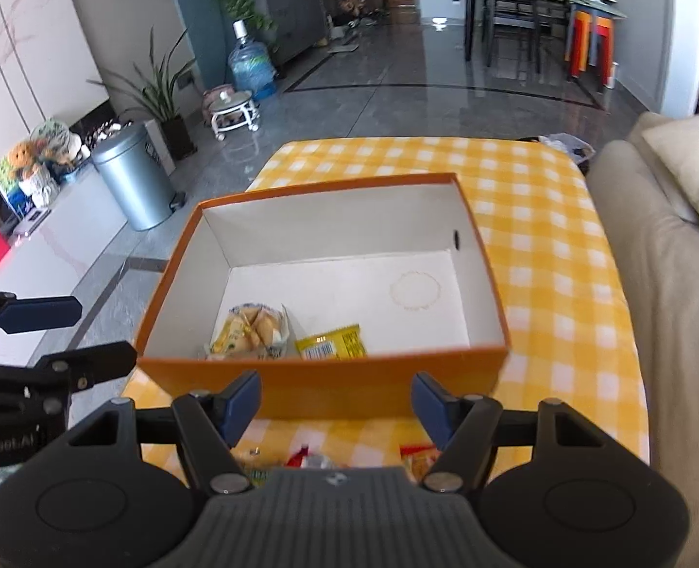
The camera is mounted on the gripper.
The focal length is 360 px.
**Question:** Which of these two is further from the camera: pixel (90, 520), pixel (335, 129)?
**Answer:** pixel (335, 129)

**Question:** Which of these two is further from the camera: pixel (441, 72), pixel (523, 334)?
**Answer:** pixel (441, 72)

**Question:** Which of these two is further from the camera: pixel (199, 134), pixel (557, 362)?
**Answer:** pixel (199, 134)

**Question:** How much is the distance from pixel (441, 72) to pixel (557, 362) (m)? Just the number.
**Answer:** 2.430

**Question:** What's the camera depth reading for pixel (369, 353) (m)? Just the number.
**Answer:** 0.364

**Question:** Give the 3D distance separating pixel (369, 353) and pixel (90, 520). In m, please. Just the number.
**Answer:** 0.334

